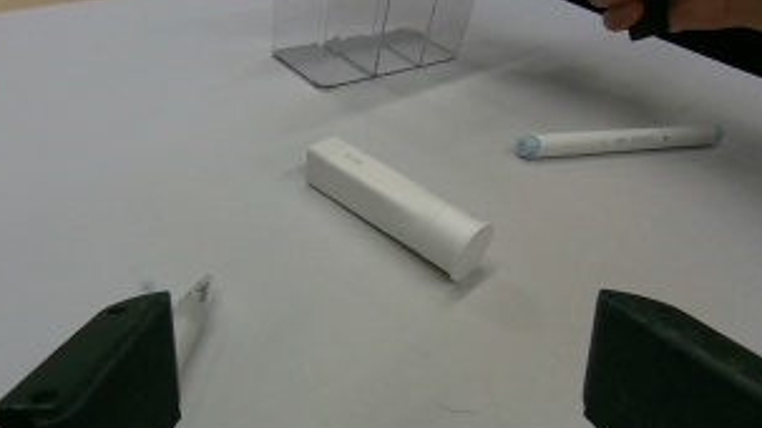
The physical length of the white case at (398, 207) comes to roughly 92 mm.
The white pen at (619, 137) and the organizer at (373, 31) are 159 mm apart.
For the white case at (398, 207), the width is 24 mm.
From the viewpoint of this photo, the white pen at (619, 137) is 316 mm away.
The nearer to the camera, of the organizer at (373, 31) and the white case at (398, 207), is the white case.
